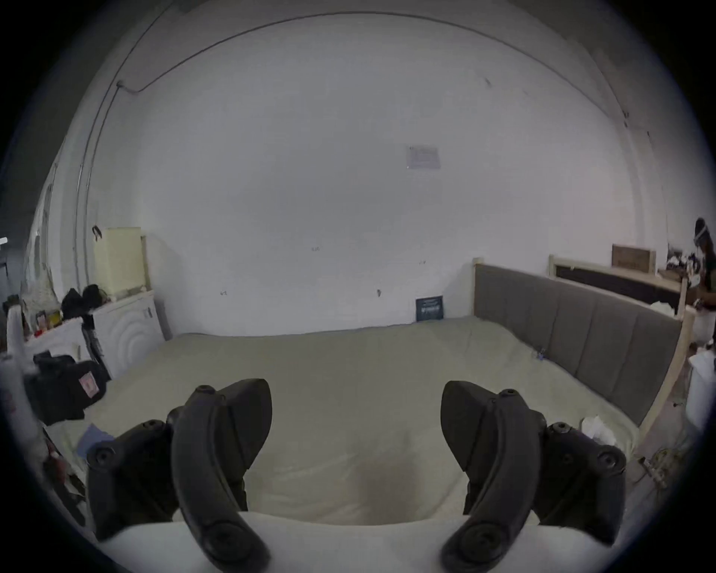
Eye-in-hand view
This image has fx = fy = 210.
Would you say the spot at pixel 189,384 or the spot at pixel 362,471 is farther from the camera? Out of the spot at pixel 189,384 and the spot at pixel 362,471, the one further from the camera is the spot at pixel 189,384.
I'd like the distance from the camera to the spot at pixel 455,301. Along the camera's viewing axis, the spot at pixel 455,301 is 124.5cm out.
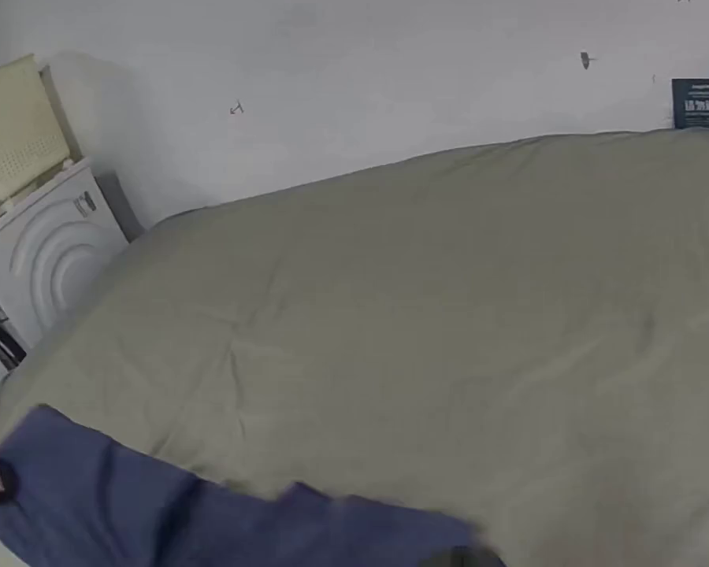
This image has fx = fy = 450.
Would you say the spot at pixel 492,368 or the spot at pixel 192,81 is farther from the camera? Out of the spot at pixel 492,368 and the spot at pixel 192,81, the one further from the camera is the spot at pixel 192,81.
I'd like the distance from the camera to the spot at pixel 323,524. Along the camera's viewing axis, the spot at pixel 323,524 is 32.0cm out.
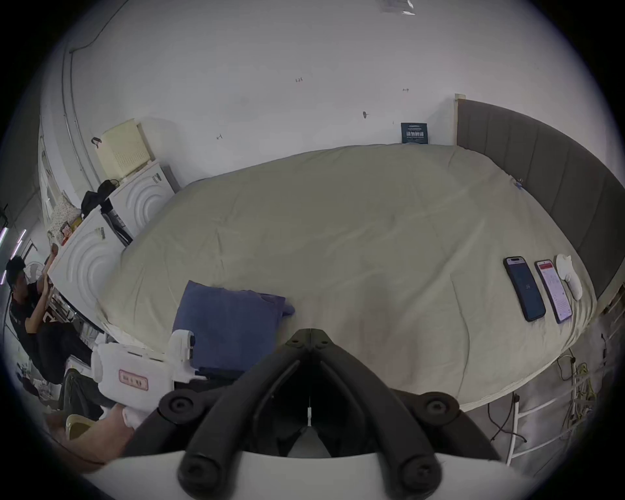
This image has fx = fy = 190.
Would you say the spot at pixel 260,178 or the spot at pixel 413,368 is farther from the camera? Out of the spot at pixel 260,178 and the spot at pixel 413,368, the one further from the camera is the spot at pixel 260,178.
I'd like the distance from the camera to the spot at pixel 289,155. Along the camera's viewing axis, the spot at pixel 289,155 is 111.5cm out.
